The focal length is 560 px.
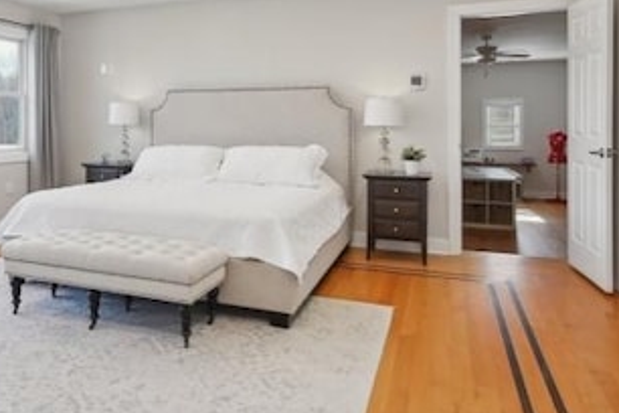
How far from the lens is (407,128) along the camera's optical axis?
5631 mm

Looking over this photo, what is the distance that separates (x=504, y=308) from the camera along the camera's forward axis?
4.17 m

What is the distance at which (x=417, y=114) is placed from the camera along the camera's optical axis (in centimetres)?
559

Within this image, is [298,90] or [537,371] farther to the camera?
[298,90]

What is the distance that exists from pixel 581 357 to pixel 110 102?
514 centimetres

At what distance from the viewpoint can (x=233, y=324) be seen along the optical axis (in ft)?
11.5

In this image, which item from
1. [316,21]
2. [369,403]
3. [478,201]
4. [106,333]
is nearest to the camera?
[369,403]

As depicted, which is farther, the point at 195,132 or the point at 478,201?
the point at 478,201

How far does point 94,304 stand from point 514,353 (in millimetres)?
2323

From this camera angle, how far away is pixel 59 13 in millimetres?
6211

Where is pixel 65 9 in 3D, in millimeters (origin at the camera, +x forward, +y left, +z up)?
(6026, 2870, 2331)

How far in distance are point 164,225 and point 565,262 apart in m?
3.63

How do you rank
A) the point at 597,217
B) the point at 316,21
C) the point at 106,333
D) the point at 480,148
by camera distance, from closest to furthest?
the point at 106,333
the point at 597,217
the point at 316,21
the point at 480,148

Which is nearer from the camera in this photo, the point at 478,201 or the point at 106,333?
the point at 106,333

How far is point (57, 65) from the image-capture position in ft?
20.5

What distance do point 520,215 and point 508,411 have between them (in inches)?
244

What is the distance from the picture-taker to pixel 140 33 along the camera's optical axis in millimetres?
6128

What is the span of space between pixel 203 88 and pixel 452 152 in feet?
8.42

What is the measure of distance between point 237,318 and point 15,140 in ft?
13.4

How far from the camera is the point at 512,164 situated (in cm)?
1099

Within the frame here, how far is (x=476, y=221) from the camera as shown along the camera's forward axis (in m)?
7.60

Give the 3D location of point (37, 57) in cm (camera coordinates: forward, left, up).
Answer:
(588, 313, 171)

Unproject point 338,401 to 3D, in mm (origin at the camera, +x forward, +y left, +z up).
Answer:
(2671, -92, -833)
